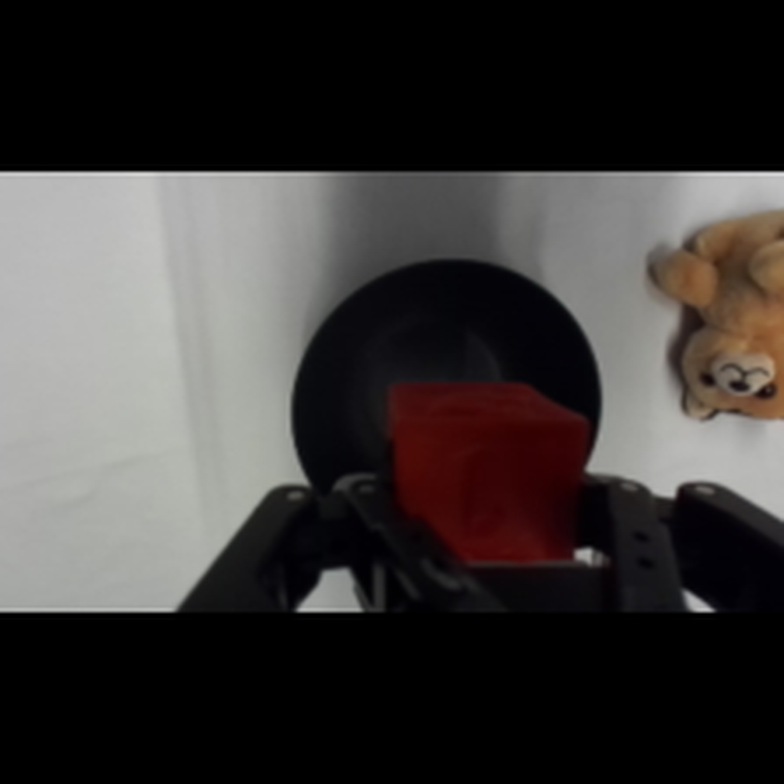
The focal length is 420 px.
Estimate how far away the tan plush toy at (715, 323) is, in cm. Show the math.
Real size ≈ 11.8 cm
Endpoints: (715, 225), (715, 414)
Size in the image = 414 - 225 = 189 px
Distance from the camera = focal length * real size / size in the image = 420 * 11.8 / 189 = 26.2 cm
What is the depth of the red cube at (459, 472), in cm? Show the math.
Real size ≈ 5.4 cm
Endpoints: (393, 472), (582, 472)
Size in the image = 582 - 393 = 189 px
Distance from the camera = focal length * real size / size in the image = 420 * 5.4 / 189 = 12.0 cm
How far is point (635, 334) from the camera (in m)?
0.292
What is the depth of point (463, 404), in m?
0.134
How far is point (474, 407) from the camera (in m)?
0.129
